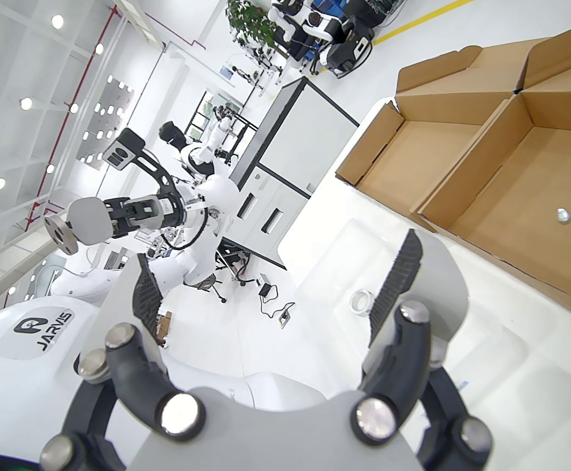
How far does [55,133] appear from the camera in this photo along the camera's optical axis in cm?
426.8

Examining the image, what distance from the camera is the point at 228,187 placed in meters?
0.487

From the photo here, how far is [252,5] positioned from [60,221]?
4.122 meters

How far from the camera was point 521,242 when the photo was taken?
1.034 feet

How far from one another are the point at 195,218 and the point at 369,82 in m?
2.955

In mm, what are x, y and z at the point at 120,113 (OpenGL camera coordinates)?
(-2969, 2165, -4482)

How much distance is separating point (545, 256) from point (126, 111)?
569.5 cm

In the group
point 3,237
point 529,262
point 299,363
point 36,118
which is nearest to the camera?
point 529,262

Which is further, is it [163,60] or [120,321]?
[163,60]

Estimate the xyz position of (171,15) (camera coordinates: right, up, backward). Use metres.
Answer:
(-1.849, 3.552, -4.024)

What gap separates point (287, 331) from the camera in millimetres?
1851

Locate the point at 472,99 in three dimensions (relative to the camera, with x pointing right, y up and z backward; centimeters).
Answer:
(31.2, 22.8, -42.1)

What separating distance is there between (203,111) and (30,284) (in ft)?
14.715

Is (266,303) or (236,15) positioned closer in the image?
(266,303)

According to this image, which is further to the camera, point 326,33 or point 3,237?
point 3,237

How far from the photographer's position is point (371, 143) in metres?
0.656

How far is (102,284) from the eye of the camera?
1.649 feet

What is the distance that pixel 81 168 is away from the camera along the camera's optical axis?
191.86 inches

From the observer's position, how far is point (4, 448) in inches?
7.85

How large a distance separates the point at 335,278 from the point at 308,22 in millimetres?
3087

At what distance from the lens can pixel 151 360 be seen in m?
0.071

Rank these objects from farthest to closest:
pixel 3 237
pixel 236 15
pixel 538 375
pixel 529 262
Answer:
1. pixel 3 237
2. pixel 236 15
3. pixel 529 262
4. pixel 538 375

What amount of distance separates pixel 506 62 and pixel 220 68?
466.0 centimetres
